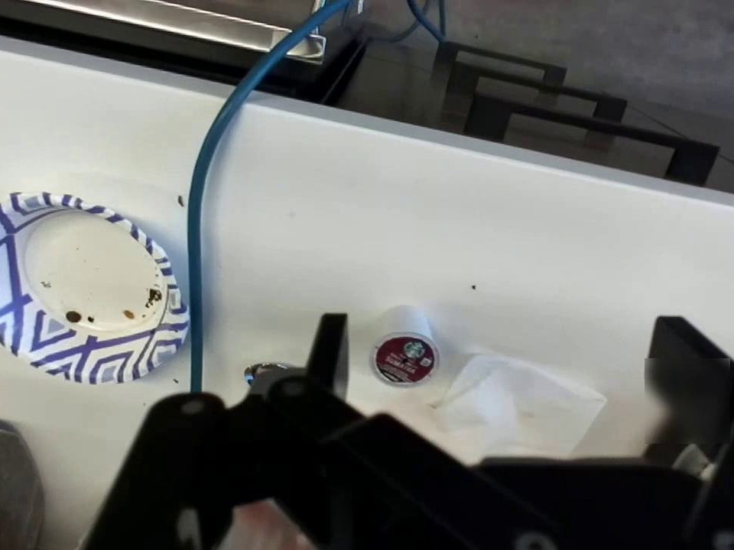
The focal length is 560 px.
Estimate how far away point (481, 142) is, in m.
0.379
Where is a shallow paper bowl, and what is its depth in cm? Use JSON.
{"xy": [92, 260], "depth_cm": 40.9}
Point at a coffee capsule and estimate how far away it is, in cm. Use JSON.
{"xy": [405, 357], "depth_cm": 38.6}
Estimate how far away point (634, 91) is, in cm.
115.0
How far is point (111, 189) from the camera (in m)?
0.385
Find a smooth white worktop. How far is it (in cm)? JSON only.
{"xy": [586, 253], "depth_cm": 39.5}
